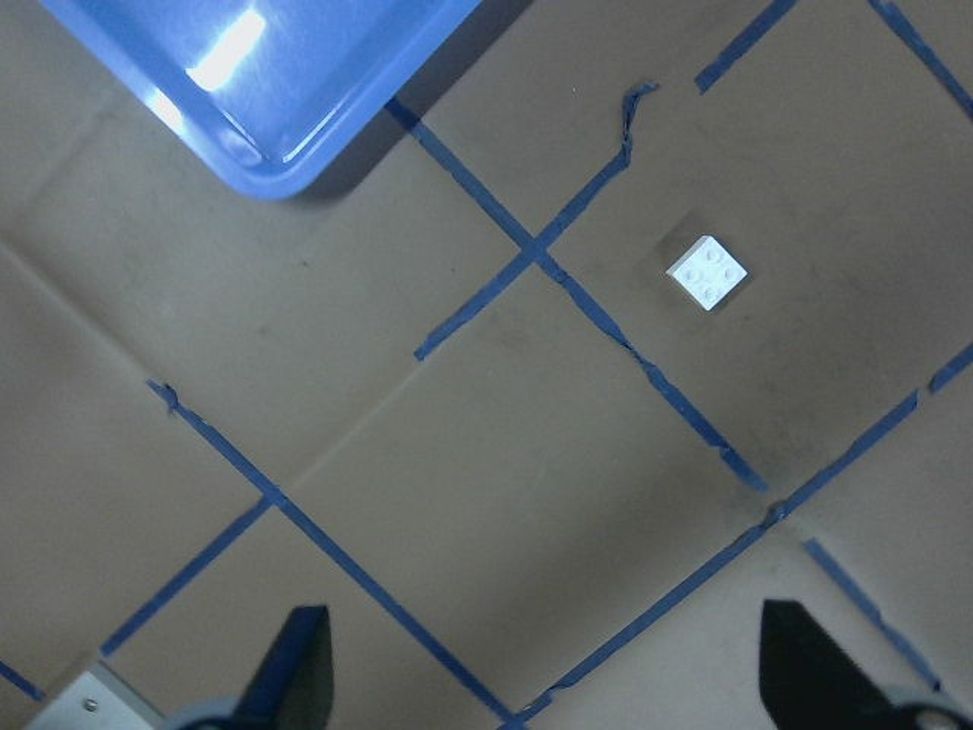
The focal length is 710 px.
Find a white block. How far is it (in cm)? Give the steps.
Position in the image: (707, 272)
Edges: (687, 252), (727, 292)
Span in pixels = sqrt((727 - 687)**2 + (292 - 252)**2) = 57 px
Physical span ~ 3.4 cm
Distance from the camera = focal length * physical span / span in pixels = 710 * 3.4 / 57 = 42.4 cm
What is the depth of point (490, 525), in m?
0.48
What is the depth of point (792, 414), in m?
0.45
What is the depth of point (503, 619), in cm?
49.2
